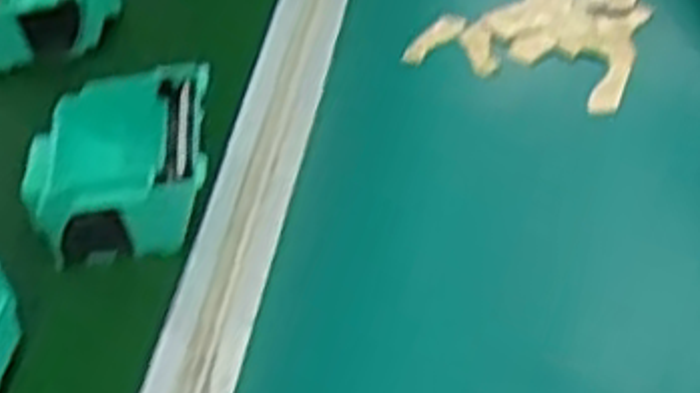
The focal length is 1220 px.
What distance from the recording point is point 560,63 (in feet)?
1.853

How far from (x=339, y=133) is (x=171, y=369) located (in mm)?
132

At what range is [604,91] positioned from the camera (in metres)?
0.554

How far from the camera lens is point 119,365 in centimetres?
50.2

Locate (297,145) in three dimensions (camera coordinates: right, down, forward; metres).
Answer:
(-0.023, -0.023, 0.549)

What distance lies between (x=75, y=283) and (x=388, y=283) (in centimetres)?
13.3

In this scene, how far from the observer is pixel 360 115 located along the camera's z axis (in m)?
0.554

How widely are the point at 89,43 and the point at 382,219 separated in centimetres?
18.6

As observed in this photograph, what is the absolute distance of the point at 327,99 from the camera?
21.91 inches

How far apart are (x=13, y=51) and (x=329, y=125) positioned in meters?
0.175

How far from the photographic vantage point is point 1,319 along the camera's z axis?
1.592 feet

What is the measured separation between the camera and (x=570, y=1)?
1.934 ft

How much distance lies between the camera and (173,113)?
54.3 centimetres

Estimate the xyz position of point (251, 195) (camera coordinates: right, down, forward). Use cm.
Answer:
(-4.3, -0.1, 54.3)

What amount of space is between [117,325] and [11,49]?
0.180 meters

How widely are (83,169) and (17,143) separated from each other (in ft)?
0.257

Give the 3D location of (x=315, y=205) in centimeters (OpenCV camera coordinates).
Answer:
(-1.5, 0.4, 54.1)

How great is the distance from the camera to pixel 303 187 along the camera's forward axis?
0.542 meters

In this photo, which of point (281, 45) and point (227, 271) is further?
point (281, 45)
